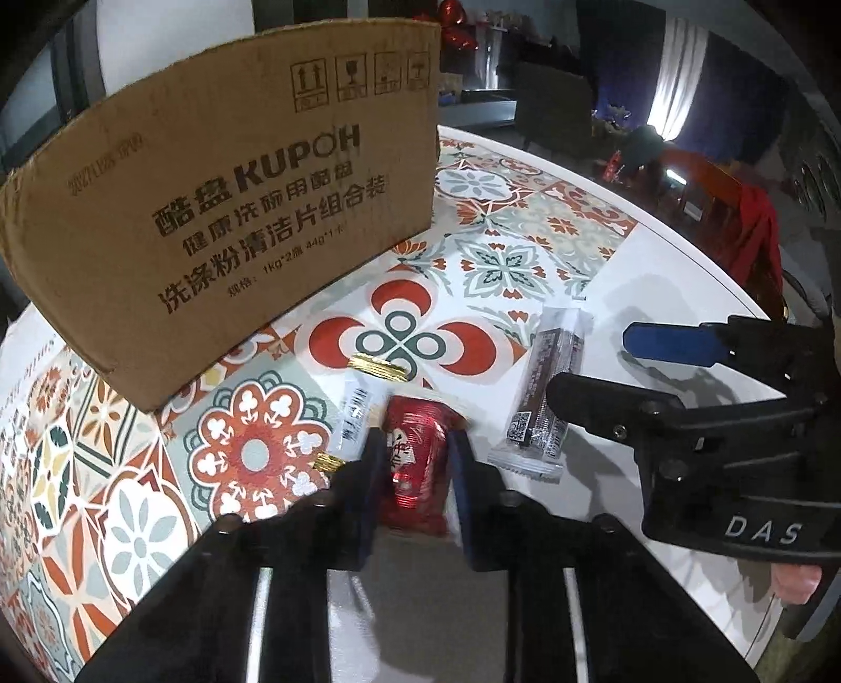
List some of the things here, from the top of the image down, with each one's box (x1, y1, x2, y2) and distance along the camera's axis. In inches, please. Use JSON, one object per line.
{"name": "dark office chair", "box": [514, 63, 602, 162], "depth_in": 39.5}
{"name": "brown snack bar", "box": [489, 308, 586, 481], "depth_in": 4.8}

